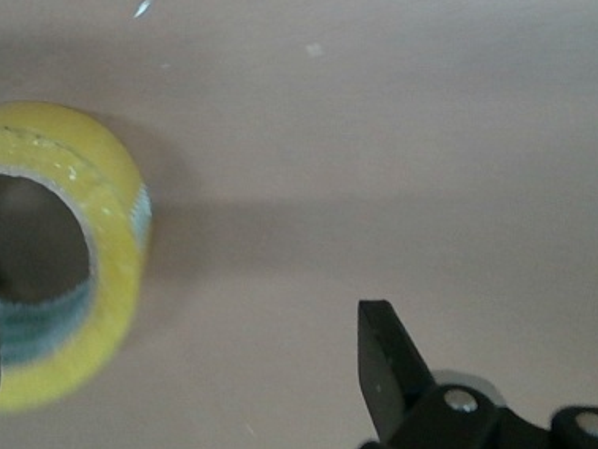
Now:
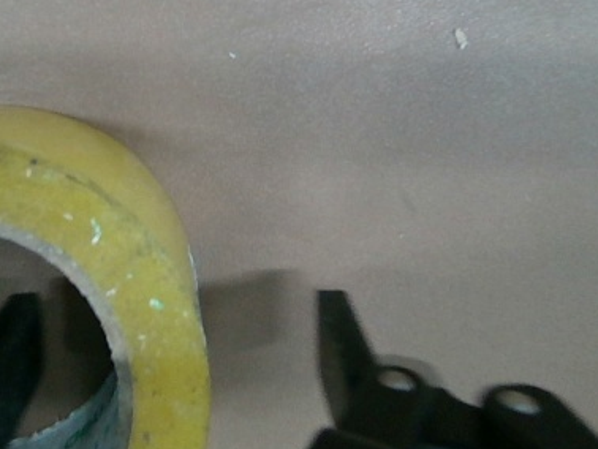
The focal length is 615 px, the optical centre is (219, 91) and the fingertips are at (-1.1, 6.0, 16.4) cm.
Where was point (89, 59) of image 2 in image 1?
[76, 71]
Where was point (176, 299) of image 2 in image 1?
[117, 208]
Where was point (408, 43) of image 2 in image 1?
[280, 53]
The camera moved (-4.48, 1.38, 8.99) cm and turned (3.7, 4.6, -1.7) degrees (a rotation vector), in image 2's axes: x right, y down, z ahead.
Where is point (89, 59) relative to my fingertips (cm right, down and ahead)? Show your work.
In image 1: (76, 71)
Lens distortion: small
Corrected for the turn = (76, 71) rotated by (-3.7, -4.6, 1.7) degrees = (23, 106)
Shift in x = 23 − 89 = -66 px
Pixels from centre = 23 − 219 = -196 px
Depth = (focal length × move right − pixels from centre × move ahead) / shift = (615 × (-4.48) − (-196) × 8.99) / (-66) = (-2755.2 − (-1762.04)) / (-66) = -993.16 / (-66) = 15.0 cm
Right of the camera = (x − centre x) × depth / focal length = (89 − 219) × 15.0 / 615 = -3.2 cm
Down from the camera = (y − centre y) × depth / focal length = (59 − 91) × 15.0 / 615 = -0.8 cm
From the fingertips = (right, down, depth) − fingertips = (-3.2, -0.8, 15.0) − (-1.1, 6.0, 16.4) = (-2.1, -6.8, -1.4) cm
If I closed now, would that point be between the fingertips? no
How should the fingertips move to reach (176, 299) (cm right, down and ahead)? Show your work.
In image 1: (117, 208)
Lens distortion: small
Corrected for the turn = (117, 208) rotated by (-3.7, -4.6, 1.7) degrees = (59, 248)
Shift in x = 59 − 176 = -117 px
Pixels from centre = 59 − 219 = -160 px
Depth = (focal length × move right − pixels from centre × move ahead) / shift = (615 × (-4.48) − (-160) × 8.99) / (-117) = (-2755.2 − (-1438.4)) / (-117) = -1316.8 / (-117) = 11.3 cm
Right of the camera = (x − centre x) × depth / focal length = (176 − 219) × 11.3 / 615 = -0.8 cm
Down from the camera = (y − centre y) × depth / focal length = (299 − 91) × 11.3 / 615 = 3.8 cm
From the fingertips = (right, down, depth) − fingertips = (-0.8, 3.8, 11.3) − (-1.1, 6.0, 16.4) = (0.3, -2.2, -5.1) cm
If I closed now, would that point be between the fingertips? no
